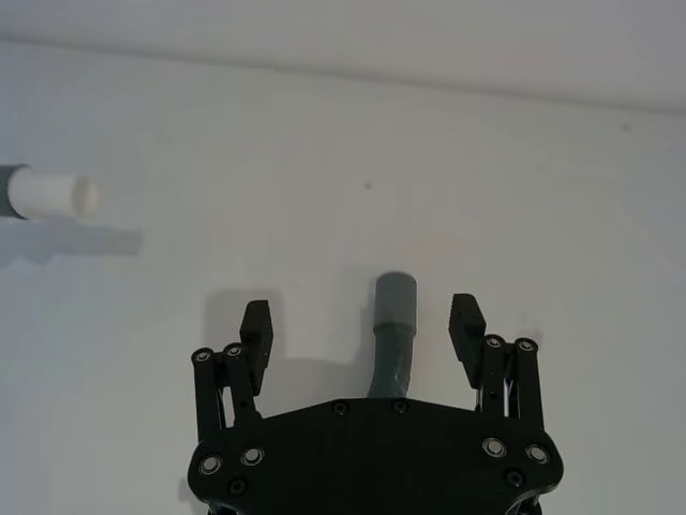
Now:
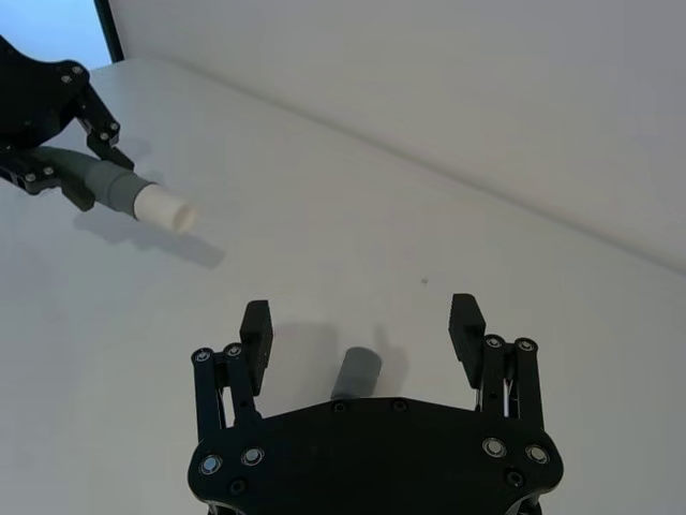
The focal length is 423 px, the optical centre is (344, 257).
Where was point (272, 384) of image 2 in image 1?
hidden
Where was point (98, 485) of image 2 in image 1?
out of view
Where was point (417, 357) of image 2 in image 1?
[389, 266]
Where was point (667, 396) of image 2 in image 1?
[612, 220]
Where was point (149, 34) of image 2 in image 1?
out of view
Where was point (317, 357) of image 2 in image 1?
[290, 304]
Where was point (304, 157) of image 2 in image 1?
[184, 99]
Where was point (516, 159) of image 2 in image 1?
[411, 37]
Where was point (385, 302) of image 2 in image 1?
[335, 223]
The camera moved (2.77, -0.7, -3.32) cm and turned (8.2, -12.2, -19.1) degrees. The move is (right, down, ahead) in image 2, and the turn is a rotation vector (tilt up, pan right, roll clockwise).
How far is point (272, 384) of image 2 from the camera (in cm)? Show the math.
Same point in image 1: hidden, so can't triangulate
Depth ≈ 29.7 cm
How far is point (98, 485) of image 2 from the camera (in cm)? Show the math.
Same point in image 1: out of view, so can't triangulate
Depth ≈ 24.6 cm
